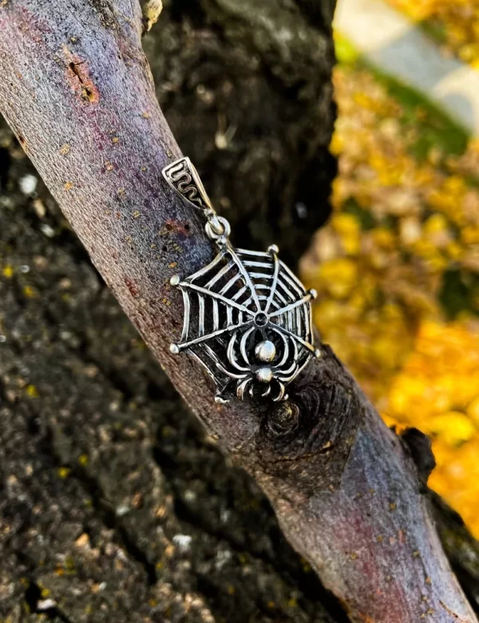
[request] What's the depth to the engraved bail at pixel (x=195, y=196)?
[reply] around 12.2 centimeters
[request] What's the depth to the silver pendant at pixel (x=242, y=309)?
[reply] around 12.3 centimeters
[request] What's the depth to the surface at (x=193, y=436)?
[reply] around 16.0 centimeters
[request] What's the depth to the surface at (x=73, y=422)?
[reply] around 15.4 centimeters
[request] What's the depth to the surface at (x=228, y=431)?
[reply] around 12.5 centimeters
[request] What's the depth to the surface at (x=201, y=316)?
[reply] around 11.9 centimeters
